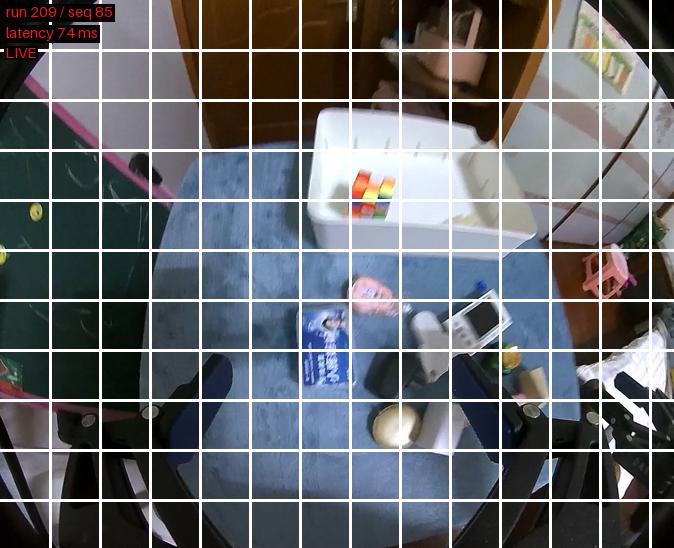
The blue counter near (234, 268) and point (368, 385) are 22.1cm apart.
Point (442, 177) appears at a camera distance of 40.9cm.
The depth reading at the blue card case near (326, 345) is 25.5cm.
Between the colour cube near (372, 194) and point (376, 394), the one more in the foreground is point (376, 394).
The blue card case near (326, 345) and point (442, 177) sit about 35.3cm from each other.
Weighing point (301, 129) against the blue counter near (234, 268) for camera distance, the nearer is the blue counter near (234, 268).
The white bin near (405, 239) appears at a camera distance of 29.9cm.
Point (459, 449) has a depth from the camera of 23.4cm.
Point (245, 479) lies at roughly 21.5cm from the camera.
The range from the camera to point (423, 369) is 26.3cm.
